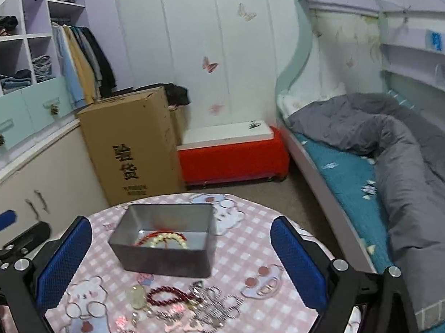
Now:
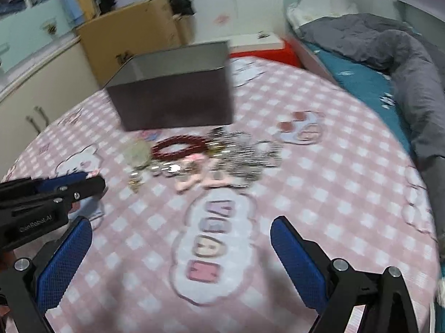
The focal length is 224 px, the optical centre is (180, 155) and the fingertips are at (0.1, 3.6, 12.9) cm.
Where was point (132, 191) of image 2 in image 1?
[133, 326]
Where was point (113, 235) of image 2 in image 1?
out of view
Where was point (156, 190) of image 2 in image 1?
[150, 329]
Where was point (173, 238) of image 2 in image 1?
out of view
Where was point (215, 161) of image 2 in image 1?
[193, 313]
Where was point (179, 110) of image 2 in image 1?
[168, 260]
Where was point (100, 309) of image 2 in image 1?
out of view
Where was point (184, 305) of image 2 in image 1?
out of view
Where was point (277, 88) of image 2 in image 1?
[251, 240]
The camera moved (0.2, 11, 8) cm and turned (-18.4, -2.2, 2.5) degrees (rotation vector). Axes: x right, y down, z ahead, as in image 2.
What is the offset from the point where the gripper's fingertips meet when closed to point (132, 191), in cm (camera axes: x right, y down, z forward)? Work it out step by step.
Match in image 1: (133, 326)
Lens distortion: too large to triangulate
Depth ≈ 20.7 cm
Right of the camera ≈ -4.6 cm
Down from the camera ≈ 3.4 cm
From the fingertips = (right, down, depth) - fingertips = (-4.6, 3.4, 20.7) - (0.1, 3.6, 12.9) = (-4.7, -0.2, 7.8) cm
Would the fingertips close on that exact spot? no
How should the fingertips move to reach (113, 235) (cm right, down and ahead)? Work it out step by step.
Match in image 1: out of view, so can't triangulate
Depth ≈ 17.6 cm
Right of the camera ≈ -5.7 cm
Down from the camera ≈ 6.8 cm
From the fingertips = (right, down, depth) - fingertips = (-5.7, 6.8, 17.6) - (0.1, 3.6, 12.9) = (-5.8, 3.2, 4.7) cm
Would the fingertips close on that exact spot? no
